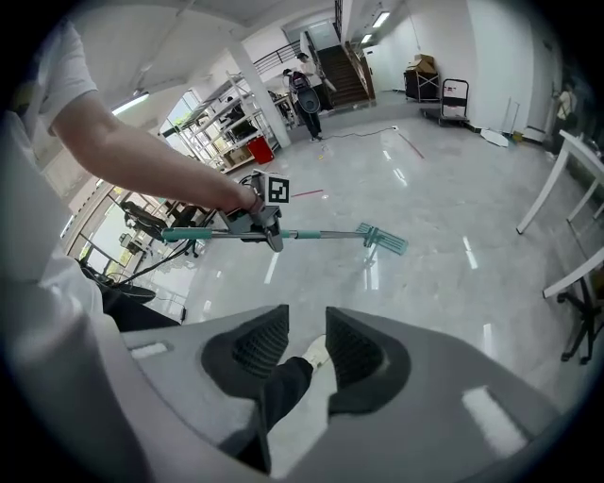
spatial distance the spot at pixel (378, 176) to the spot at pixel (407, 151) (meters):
0.64
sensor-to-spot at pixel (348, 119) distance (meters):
2.17
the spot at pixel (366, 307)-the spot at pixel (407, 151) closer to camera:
spot at pixel (366, 307)
